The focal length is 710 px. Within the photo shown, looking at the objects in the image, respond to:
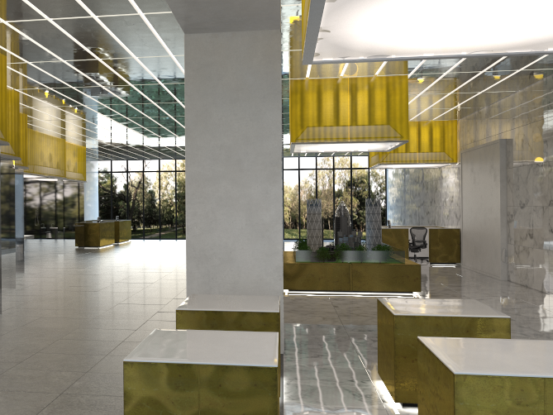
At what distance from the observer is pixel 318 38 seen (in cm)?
739

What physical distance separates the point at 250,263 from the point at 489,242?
15.8 meters

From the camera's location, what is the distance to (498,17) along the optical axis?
22.7 ft

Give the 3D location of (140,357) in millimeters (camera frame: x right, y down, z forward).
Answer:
(-1164, 1282, 5916)

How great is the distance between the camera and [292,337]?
13344mm

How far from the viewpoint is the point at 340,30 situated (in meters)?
7.08

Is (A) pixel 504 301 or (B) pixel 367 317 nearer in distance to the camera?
(B) pixel 367 317

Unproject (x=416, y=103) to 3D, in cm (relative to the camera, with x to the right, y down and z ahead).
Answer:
(464, -354, 2532)

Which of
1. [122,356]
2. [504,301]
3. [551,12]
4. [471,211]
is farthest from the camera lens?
[471,211]

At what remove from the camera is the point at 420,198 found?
38972 millimetres

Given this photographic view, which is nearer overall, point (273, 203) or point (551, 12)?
point (551, 12)

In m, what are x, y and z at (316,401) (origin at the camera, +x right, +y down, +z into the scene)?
(0.46, 2.42, 9.05)

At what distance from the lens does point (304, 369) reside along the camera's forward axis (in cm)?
1081

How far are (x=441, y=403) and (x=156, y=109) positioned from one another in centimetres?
2003

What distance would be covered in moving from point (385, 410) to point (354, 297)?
10.7 meters

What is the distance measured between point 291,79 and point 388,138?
304 cm

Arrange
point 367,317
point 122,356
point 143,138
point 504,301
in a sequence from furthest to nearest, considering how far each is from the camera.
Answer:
1. point 143,138
2. point 504,301
3. point 367,317
4. point 122,356

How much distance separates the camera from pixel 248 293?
11872 millimetres

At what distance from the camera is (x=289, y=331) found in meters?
13.9

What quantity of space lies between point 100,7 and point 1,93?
14.7ft

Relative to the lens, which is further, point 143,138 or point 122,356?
point 143,138

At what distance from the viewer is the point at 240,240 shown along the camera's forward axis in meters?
11.9

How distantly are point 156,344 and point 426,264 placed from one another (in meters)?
25.0
